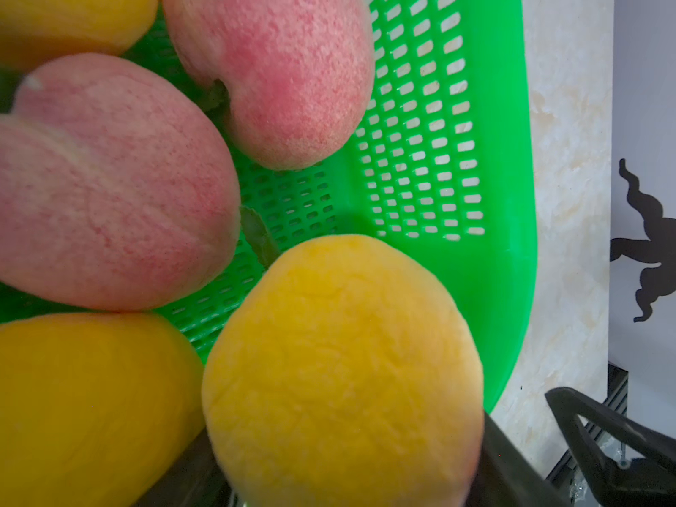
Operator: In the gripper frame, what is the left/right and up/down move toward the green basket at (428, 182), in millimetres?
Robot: The sideways and vertical offset from the gripper's axis to the green basket at (428, 182) is 43 mm right and 49 mm up.
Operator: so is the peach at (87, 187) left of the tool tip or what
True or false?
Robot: true
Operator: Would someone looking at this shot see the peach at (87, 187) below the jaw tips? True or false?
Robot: False.
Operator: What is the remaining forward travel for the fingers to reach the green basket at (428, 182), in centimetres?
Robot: Along the gripper's pointing direction, the green basket at (428, 182) lies ahead of the fingertips by 8.3 cm.
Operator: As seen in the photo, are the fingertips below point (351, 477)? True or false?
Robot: False.
